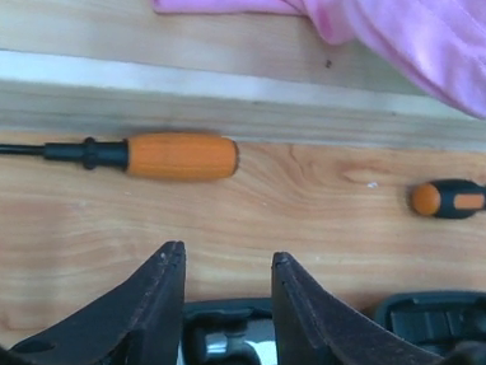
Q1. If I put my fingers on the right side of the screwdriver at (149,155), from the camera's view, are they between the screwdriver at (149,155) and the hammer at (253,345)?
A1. Yes.

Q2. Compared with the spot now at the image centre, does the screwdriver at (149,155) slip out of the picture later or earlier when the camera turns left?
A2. Later.

